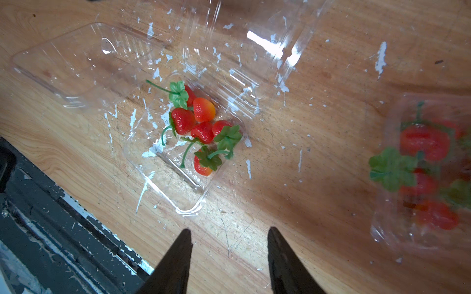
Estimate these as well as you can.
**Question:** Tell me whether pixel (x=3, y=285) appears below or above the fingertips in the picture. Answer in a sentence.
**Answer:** Pixel (x=3, y=285) appears below the fingertips in the picture.

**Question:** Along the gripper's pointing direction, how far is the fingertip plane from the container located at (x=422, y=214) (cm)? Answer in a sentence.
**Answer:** The container located at (x=422, y=214) lies ahead of the gripper tips, along the gripper axis, by 4.1 cm.

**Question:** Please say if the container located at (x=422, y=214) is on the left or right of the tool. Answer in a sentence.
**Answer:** In the photo, the container located at (x=422, y=214) is found to the right of the gripper.

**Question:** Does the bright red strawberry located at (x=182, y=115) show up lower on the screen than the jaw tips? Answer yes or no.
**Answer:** No.

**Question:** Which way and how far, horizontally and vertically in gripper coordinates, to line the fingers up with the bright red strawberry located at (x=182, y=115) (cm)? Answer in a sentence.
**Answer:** The in-plane displacement from the gripper axis to the bright red strawberry located at (x=182, y=115) amounts to 5.1 cm to the left and 3.8 cm up.

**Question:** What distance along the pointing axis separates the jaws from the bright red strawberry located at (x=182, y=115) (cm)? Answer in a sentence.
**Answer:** The bright red strawberry located at (x=182, y=115) lies ahead of the gripper tips, along the gripper axis, by 9.9 cm.

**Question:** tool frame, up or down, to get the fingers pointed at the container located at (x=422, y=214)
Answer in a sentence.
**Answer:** For pointing at the container located at (x=422, y=214), the required vertical shift in the tool frame is down.

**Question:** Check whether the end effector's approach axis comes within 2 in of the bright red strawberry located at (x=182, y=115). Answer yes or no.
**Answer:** no

